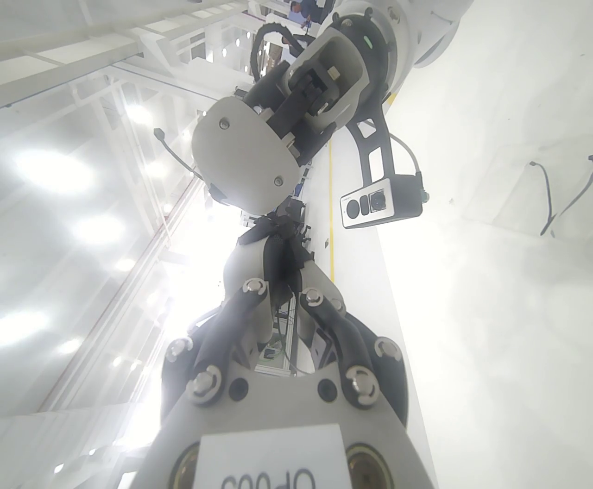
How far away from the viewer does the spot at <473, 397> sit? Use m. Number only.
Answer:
0.257
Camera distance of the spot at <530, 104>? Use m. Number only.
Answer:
0.269
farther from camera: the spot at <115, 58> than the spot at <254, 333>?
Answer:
yes
